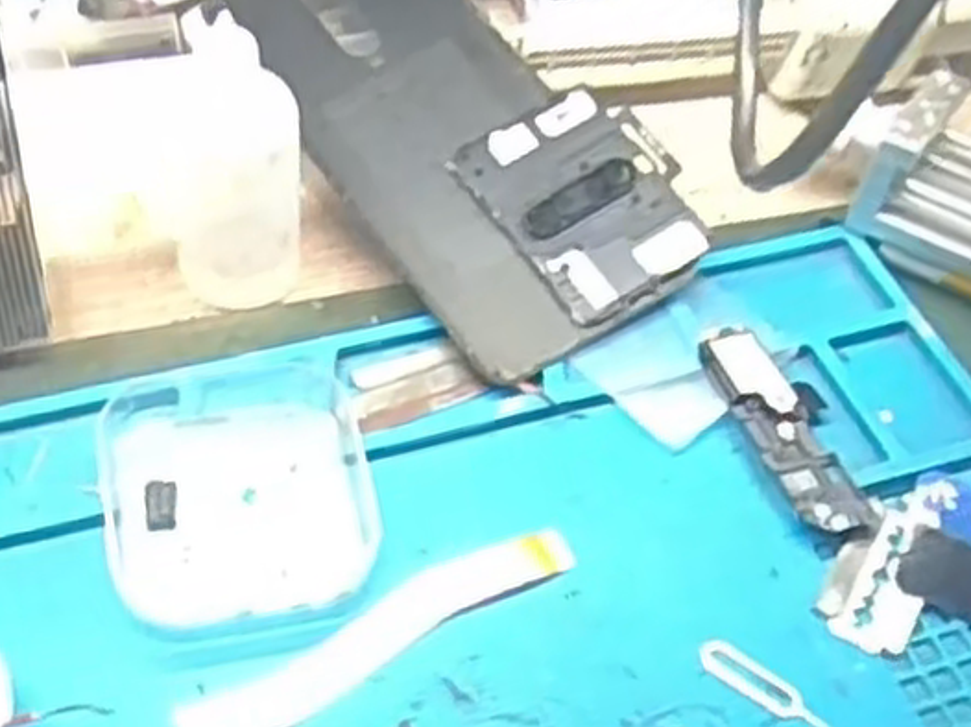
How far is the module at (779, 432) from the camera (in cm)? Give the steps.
Edge pixels: (716, 331), (853, 537)
Actual span ≈ 6.5 cm
Apparent span = √((853 − 716)² + (537 − 331)²) = 247 px
Focal length ≈ 1290 px
Depth = focal length × actual span ÷ apparent span = 1290 × 6.5 ÷ 247 = 33.9 cm
